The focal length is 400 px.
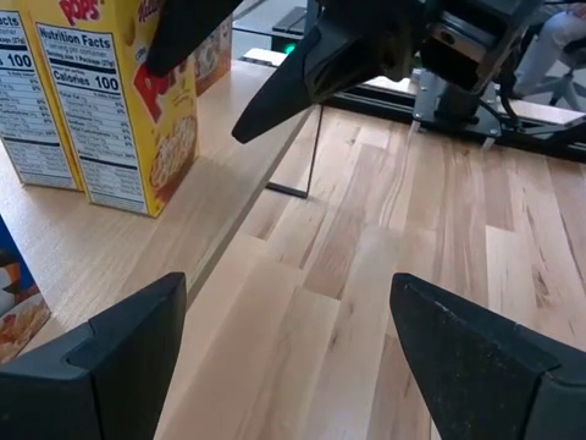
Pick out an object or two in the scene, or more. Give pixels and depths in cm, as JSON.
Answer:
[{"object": "shelf", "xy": [109, 245], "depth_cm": 20.0}]

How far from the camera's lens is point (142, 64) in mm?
173

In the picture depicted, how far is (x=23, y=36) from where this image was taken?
0.17 metres

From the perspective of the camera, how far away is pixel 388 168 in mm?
550

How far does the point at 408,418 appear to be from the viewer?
30.2 centimetres

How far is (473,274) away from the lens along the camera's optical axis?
16.50 inches

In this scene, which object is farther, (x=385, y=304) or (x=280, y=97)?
(x=385, y=304)

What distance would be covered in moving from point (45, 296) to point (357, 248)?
31.4cm

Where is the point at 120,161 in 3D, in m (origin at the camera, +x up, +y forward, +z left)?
(0.030, 0.195, 0.088)

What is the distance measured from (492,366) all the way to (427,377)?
0.077 feet

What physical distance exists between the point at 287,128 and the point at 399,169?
0.28 meters

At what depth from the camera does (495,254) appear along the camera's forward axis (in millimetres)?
445

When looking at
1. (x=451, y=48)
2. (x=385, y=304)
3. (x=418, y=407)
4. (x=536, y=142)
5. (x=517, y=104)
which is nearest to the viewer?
(x=451, y=48)

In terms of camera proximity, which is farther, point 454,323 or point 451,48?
point 451,48

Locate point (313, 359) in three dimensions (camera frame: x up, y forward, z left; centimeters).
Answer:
(-11.5, 32.7, -1.6)

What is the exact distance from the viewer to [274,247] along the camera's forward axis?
16.41 inches

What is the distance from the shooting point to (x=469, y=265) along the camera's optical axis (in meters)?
0.43

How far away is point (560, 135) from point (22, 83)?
26.18 inches
